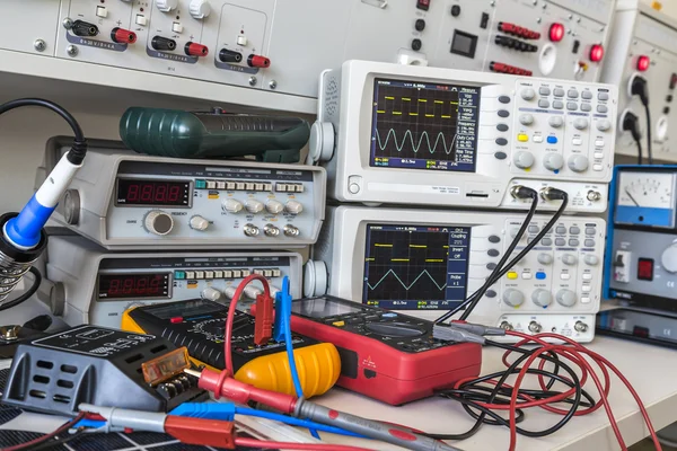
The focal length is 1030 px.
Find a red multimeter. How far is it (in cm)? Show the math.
Location: (384, 350)
Opposite edges: (293, 316), (476, 374)
Size in the image = sqrt((476 - 293)**2 + (374 - 316)**2) = 192 px
Physical size ~ 15.0 cm
Distance = focal length * physical size / size in the image = 1030 * 15.0 / 192 = 80.5 cm
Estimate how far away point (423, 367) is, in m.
0.780
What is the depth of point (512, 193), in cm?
103.3
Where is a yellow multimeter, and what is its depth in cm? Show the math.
Location: (244, 351)
Opposite edges: (126, 310), (336, 378)
Size in the image = sqrt((336 - 126)**2 + (378 - 310)**2) = 221 px
Physical size ~ 16.7 cm
Distance = focal length * physical size / size in the image = 1030 * 16.7 / 221 = 77.8 cm
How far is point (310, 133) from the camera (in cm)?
100.5
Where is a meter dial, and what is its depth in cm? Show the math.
Location: (645, 199)
Opposite edges: (618, 194), (674, 204)
Size in the image = sqrt((674 - 618)**2 + (204 - 194)**2) = 57 px
Physical size ~ 6.8 cm
Distance = focal length * physical size / size in the image = 1030 * 6.8 / 57 = 122.9 cm
